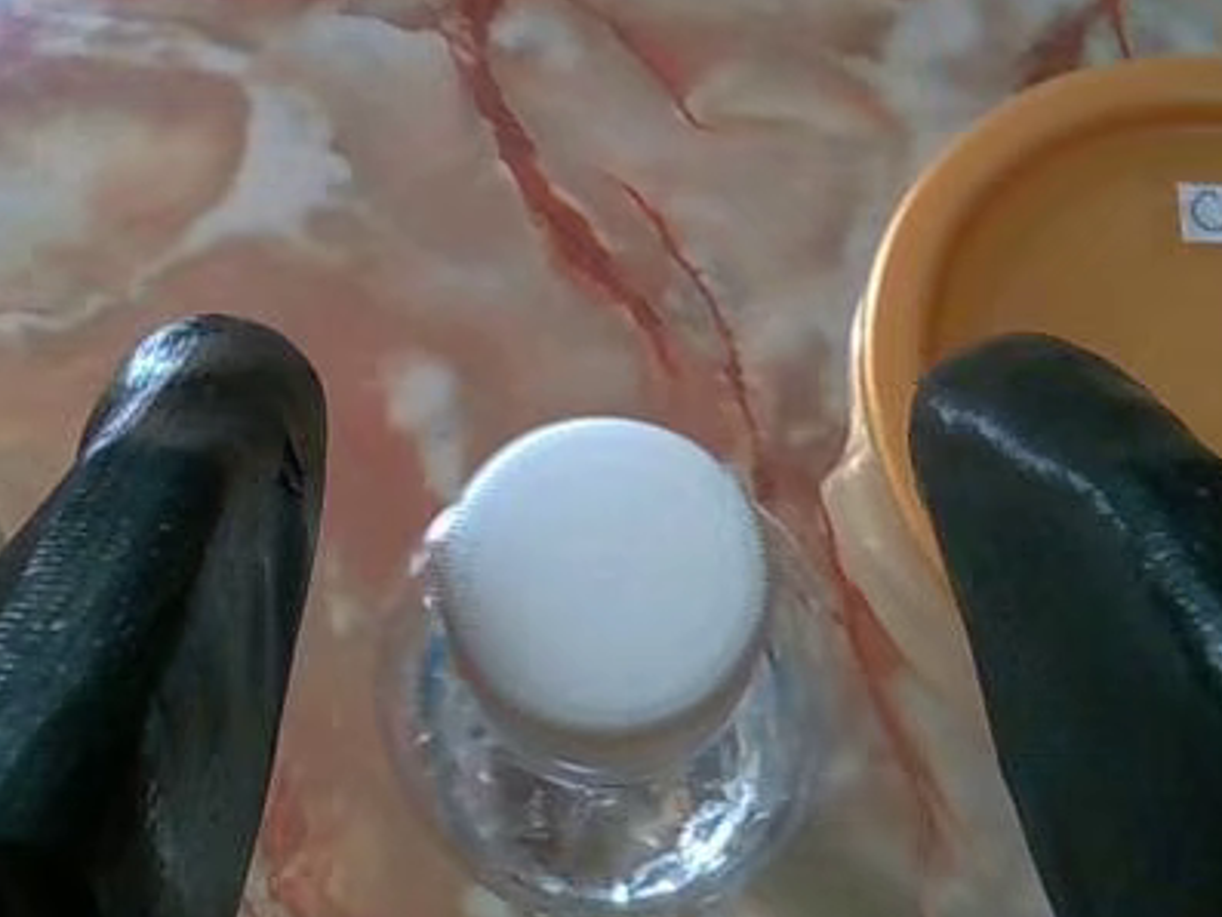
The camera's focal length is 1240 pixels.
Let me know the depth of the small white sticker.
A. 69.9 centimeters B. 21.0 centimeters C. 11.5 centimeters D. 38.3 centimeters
B. 21.0 centimeters
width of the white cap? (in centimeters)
2.5 centimeters
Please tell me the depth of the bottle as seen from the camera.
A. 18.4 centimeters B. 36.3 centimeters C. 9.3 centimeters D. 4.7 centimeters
C. 9.3 centimeters
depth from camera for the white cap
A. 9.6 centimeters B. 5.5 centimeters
A. 9.6 centimeters
